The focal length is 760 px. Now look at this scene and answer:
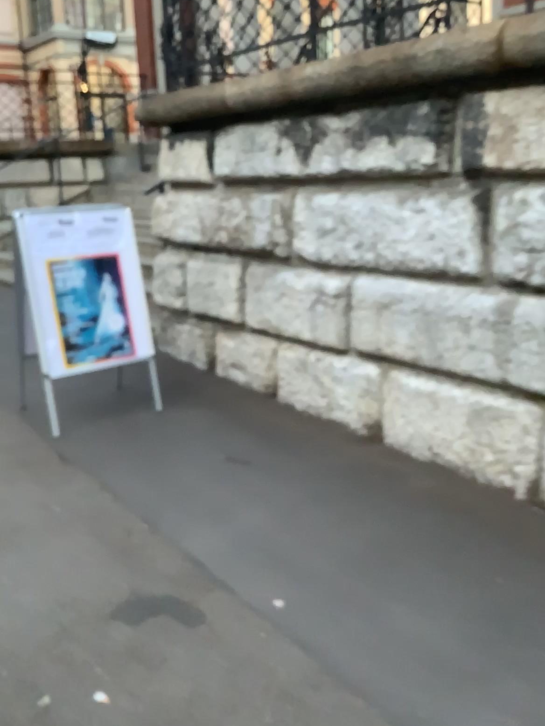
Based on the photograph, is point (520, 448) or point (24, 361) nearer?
point (520, 448)

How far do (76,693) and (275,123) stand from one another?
3.16 m

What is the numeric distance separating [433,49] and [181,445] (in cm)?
219

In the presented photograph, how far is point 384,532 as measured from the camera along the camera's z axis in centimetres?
294

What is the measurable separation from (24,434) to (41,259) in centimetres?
93

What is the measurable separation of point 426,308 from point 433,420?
519 millimetres

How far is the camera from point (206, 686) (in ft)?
7.05

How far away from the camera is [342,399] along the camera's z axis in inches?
157

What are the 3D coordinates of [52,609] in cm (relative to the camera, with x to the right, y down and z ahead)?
(-72, 80, 250)

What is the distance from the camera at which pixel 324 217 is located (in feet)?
13.0

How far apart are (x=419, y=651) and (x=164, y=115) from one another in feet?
12.4

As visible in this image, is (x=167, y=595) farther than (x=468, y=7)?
No

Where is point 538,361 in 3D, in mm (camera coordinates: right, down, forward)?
(1058, -9, 3022)

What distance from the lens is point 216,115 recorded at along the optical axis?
4.59 meters

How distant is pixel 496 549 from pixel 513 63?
1.84m

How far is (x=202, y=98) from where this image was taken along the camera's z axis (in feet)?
14.9

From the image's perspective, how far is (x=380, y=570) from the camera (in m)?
2.68

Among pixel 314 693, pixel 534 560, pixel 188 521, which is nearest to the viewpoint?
pixel 314 693

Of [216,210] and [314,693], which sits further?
[216,210]

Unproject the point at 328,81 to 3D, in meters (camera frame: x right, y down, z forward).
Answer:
(0.27, -1.38, 3.63)

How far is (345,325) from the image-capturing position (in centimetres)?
389

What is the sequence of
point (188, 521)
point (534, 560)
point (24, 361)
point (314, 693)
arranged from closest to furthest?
1. point (314, 693)
2. point (534, 560)
3. point (188, 521)
4. point (24, 361)

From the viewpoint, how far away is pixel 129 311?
424cm
